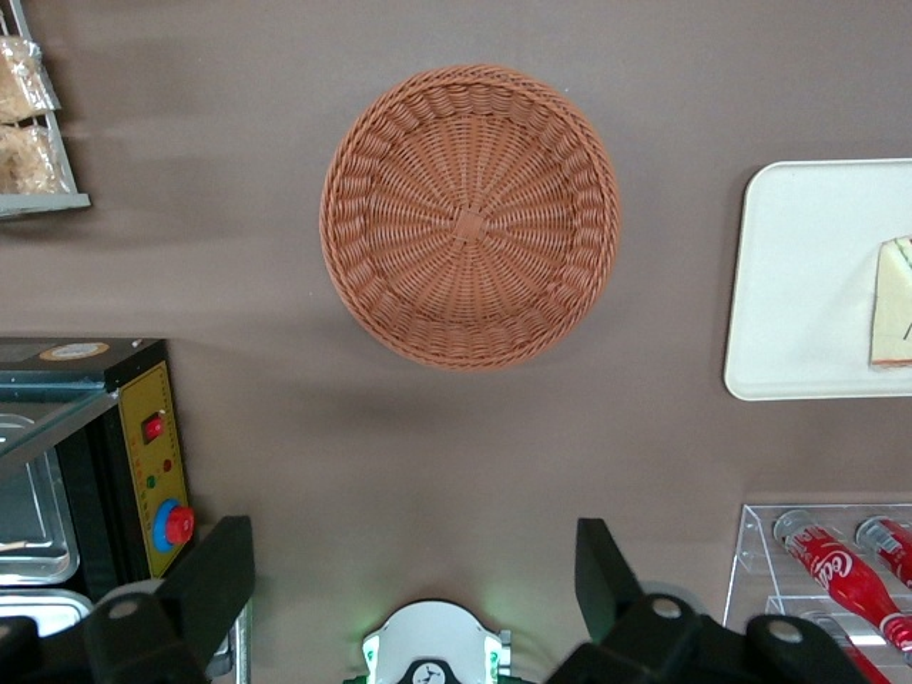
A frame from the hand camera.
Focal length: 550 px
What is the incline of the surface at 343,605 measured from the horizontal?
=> 0 degrees
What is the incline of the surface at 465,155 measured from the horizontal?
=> 3 degrees
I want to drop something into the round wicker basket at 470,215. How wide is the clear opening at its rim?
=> 27.4 centimetres
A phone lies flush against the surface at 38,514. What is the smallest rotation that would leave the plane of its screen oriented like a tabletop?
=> 10 degrees
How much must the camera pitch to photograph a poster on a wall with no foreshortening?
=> 74 degrees
